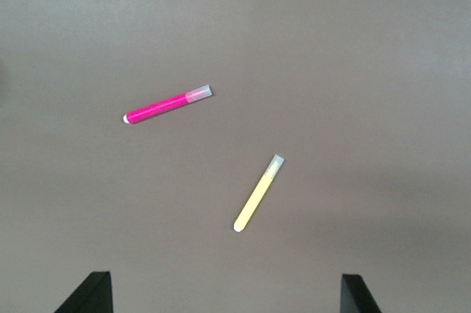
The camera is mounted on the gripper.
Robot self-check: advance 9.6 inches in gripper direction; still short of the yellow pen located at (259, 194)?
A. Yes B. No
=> A.
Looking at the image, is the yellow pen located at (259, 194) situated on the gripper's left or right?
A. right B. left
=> A.
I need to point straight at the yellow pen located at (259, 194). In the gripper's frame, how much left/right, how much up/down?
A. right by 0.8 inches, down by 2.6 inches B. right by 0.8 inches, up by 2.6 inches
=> A.
